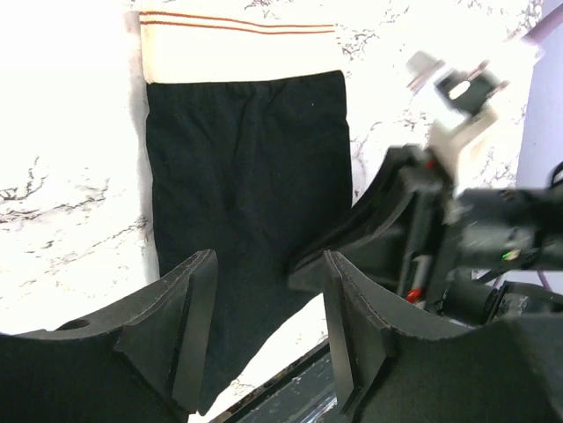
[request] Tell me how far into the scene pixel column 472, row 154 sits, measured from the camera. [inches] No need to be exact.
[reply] It's 7 in away.
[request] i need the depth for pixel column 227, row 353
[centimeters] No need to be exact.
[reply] 24 cm, roughly.
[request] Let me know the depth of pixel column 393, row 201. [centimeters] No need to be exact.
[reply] Around 21 cm.
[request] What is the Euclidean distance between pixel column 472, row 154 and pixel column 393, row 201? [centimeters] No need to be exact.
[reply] approx 5 cm
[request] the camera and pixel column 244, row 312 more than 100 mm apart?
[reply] yes
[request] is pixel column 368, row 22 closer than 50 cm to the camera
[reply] yes
